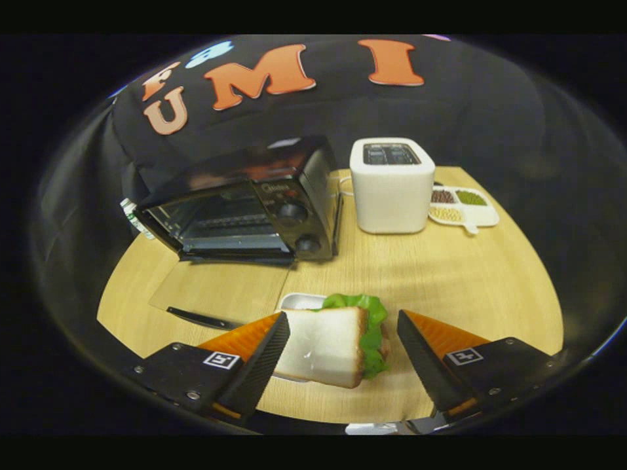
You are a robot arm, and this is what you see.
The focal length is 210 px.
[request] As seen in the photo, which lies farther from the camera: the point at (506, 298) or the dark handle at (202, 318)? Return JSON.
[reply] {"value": "dark handle at (202, 318)"}
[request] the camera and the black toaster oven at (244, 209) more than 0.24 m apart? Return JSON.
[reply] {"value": true}
